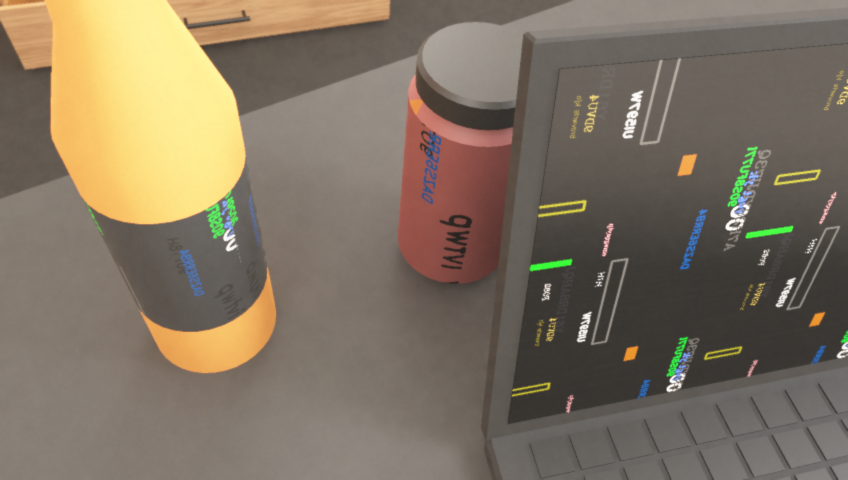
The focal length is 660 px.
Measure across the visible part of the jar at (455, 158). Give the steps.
Real size ~ 13.2 cm
Opposite edges: (442, 281), (470, 22)
Size in the image = sqrt((470 - 442)**2 + (281 - 22)**2) = 261 px
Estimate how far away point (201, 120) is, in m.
0.21
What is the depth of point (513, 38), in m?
0.28
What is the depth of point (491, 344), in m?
0.27
